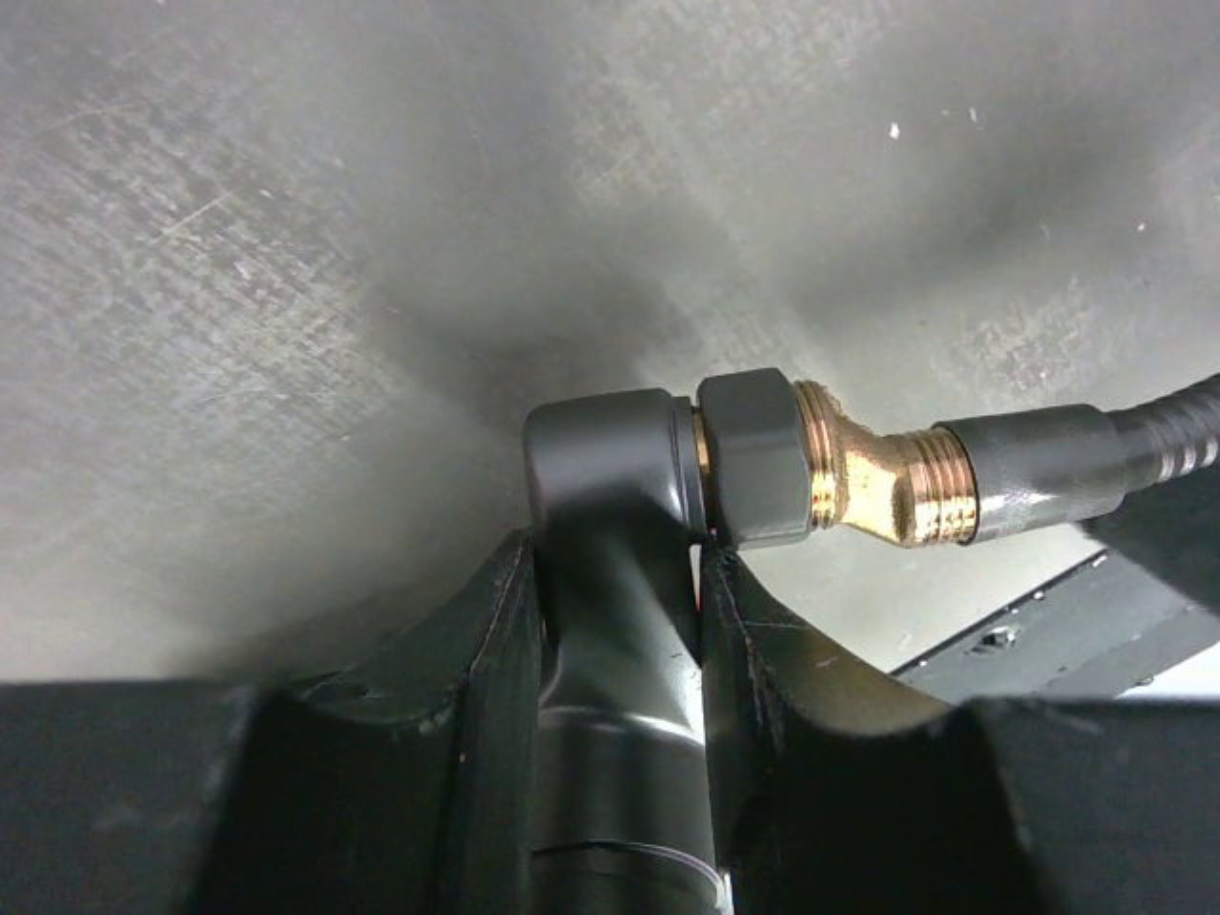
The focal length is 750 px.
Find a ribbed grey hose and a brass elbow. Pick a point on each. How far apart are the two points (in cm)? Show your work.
Ribbed grey hose: at (1171, 433), depth ~ 13.1 cm
Brass elbow: at (904, 490), depth ~ 12.0 cm
Offset in the image plane ~ 5.3 cm
Depth offset = 13.1 - 12.0 = 1.1 cm
Total distance = sqrt(offset in the image plane**2 + depth offset**2) = sqrt(5.3**2 + 1.1**2) = 5.4 cm
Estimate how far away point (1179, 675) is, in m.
0.334
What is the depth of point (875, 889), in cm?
4.5
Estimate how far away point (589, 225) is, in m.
0.132
